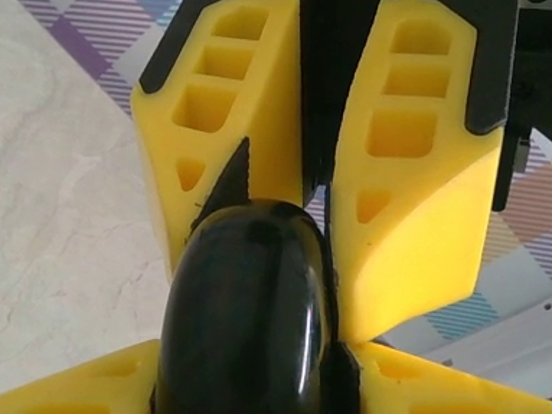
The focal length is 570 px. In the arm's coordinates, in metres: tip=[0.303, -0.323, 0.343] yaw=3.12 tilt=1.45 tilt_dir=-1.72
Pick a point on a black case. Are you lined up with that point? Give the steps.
Black case: pixel (241, 342)
Where the gripper would land if it went straight down: (258, 370)
Offset right in the picture: about -0.023 m
Offset up in the picture: about -0.015 m (measured parallel to the ground, though from here the point appears above the landing spot)
Picture right, in the arm's axes = (cos(yaw), sin(yaw)) = (cos(3.12), sin(3.12)) = (-1.000, 0.022)
Picture up, in the arm's axes = (-sin(yaw), cos(yaw)) = (-0.022, -1.000)
Move = offset right * picture right + offset up * picture up = -0.023 * (-1.000, 0.022) + (-0.015) * (-0.022, -1.000) = (0.023, 0.014) m
Goal = tip + move = (0.303, -0.323) + (0.023, 0.014) = (0.326, -0.309) m
Distance to move = sqrt(0.023^2 + 0.014^2) = 0.027 m
Lined up (within 0.02 m)? 0.027 >= 0.02, so no
